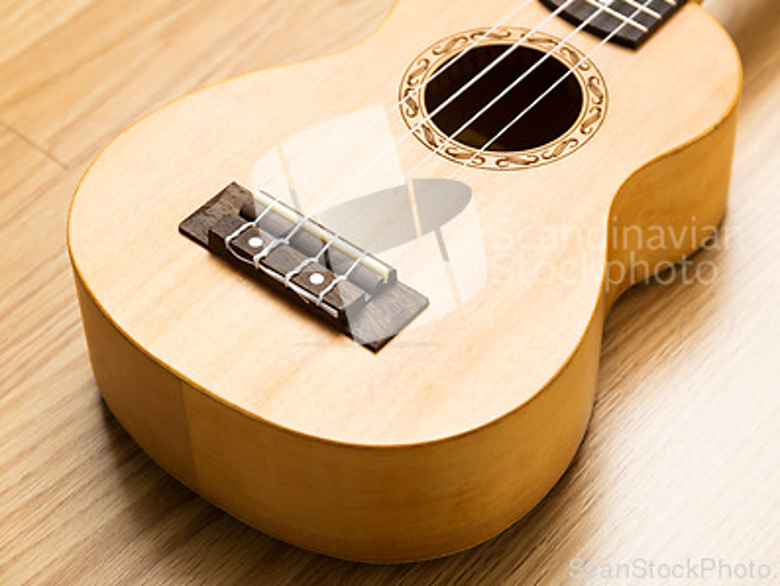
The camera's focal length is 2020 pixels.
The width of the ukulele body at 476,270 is 15 cm.
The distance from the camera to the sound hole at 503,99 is 68 cm.
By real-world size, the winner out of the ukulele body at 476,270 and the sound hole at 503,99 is the ukulele body.
